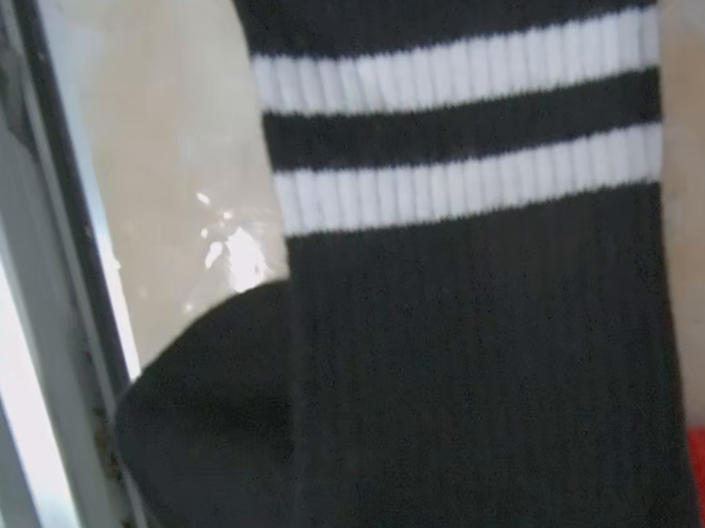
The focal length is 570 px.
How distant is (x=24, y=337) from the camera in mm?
130

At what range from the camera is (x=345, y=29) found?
101 mm

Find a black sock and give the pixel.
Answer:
(475, 366)

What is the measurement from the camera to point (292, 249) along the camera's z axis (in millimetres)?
102

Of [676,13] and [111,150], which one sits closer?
[676,13]

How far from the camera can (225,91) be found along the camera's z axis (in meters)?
0.116

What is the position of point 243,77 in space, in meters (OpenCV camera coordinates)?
(-0.018, -0.030, 0.115)

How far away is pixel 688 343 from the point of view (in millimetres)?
105

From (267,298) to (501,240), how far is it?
0.144 ft

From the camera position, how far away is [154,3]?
0.118 metres

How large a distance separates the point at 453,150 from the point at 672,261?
49 mm

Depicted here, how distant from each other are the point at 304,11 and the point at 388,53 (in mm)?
15

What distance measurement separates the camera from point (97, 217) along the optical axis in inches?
4.89

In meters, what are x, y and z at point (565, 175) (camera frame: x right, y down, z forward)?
(0.038, -0.014, 0.098)

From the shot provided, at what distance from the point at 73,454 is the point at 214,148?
0.070 metres

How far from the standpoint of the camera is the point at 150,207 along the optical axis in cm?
12.2

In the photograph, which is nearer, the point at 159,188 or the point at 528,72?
the point at 528,72

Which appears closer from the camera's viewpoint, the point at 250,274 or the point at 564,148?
the point at 564,148
